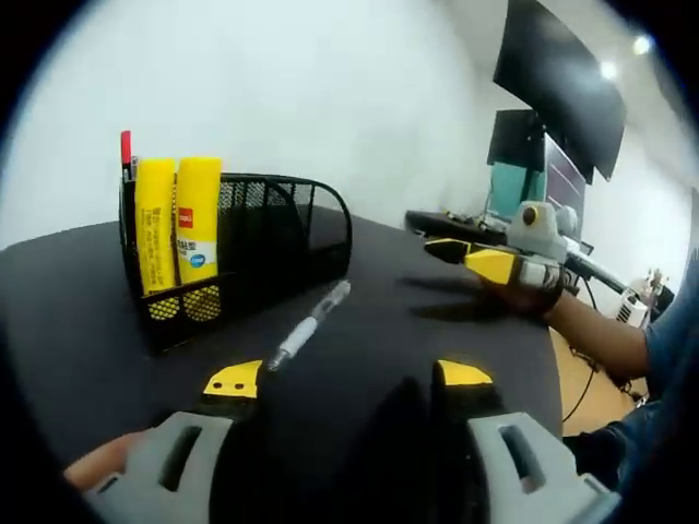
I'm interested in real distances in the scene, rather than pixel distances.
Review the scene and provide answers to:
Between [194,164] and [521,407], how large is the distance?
0.838ft

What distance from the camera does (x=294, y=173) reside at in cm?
64.5

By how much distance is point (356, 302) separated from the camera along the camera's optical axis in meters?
0.211

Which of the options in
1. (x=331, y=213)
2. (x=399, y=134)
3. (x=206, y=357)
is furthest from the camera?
(x=399, y=134)

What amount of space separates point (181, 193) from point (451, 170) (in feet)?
5.608

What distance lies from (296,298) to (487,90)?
8.857 ft

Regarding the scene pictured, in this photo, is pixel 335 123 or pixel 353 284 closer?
pixel 353 284

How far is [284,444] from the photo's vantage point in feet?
0.247

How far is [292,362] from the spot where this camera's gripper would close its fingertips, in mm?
36

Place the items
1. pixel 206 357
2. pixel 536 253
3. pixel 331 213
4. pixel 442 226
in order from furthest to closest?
1. pixel 442 226
2. pixel 331 213
3. pixel 536 253
4. pixel 206 357

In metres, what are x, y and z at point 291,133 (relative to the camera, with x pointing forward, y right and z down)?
(0.575, -0.184, -0.376)

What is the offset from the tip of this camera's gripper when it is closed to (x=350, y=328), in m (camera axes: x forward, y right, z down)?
(0.048, -0.001, -0.001)

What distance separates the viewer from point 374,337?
16.6cm

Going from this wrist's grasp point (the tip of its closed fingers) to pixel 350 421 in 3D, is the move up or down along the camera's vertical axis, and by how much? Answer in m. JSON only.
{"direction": "down", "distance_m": 0.028}

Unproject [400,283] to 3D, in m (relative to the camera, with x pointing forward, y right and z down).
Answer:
(0.273, 0.054, 0.023)

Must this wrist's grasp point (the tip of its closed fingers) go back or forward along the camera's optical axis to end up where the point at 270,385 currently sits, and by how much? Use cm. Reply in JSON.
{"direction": "back", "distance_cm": 1.8}

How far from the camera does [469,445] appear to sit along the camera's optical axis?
0.163 feet

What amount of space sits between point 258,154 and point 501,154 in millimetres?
1007

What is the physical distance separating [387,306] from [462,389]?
0.448 feet

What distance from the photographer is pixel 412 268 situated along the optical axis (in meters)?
0.332

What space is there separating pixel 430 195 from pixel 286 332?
1426 millimetres

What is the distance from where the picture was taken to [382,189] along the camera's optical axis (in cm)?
100.5

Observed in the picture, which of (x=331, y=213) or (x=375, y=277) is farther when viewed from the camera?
(x=331, y=213)

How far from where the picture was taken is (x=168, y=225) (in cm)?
11.1

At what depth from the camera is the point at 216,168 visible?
11.2 cm

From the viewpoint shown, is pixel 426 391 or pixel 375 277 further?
pixel 375 277

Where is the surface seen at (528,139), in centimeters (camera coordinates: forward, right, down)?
(67.8, 74.9, -53.9)
